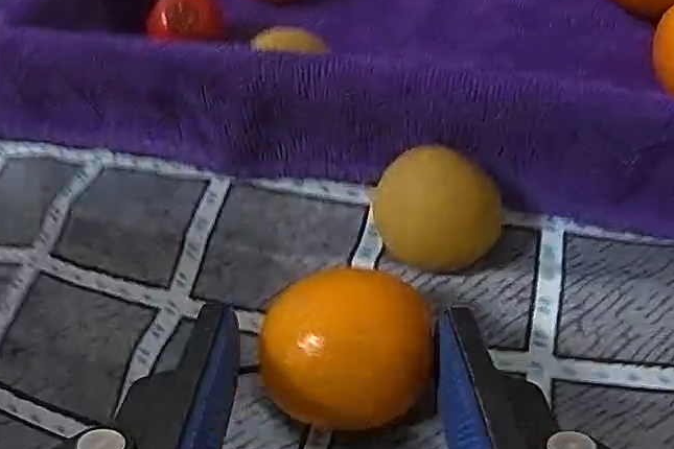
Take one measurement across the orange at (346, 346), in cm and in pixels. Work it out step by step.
Actual size: about 3.0 cm
Edge pixels: (346, 266), (346, 431)
Apparent size = 431 - 266 = 165 px
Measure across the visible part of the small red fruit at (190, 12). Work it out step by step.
Actual size: about 2.2 cm
Edge pixels: (148, 12), (221, 12)
Apparent size = 221 - 148 = 73 px
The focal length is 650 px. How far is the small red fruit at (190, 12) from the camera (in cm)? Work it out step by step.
Depth = focal length * actual size / apparent size = 650 * 2.2 / 73 = 19.6 cm
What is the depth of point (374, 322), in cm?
10.8
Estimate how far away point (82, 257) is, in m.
0.157
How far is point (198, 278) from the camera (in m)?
0.150
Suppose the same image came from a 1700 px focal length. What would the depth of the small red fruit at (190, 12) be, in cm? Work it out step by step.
Depth = focal length * actual size / apparent size = 1700 * 2.2 / 73 = 51.2 cm
